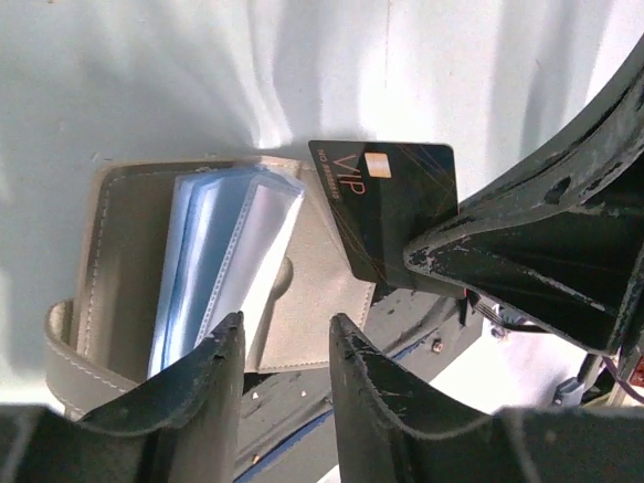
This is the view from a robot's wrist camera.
What's the remaining forward stroke to the credit card located at (387, 179) (cm)? Answer in JSON.
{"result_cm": 5.6}
To grab the credit card located at (387, 179), do I steer left or right? Answer in JSON.
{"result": "right"}
Operator question: is the card holder located at (97, 325) on the right of the gripper? Answer in JSON.
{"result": false}
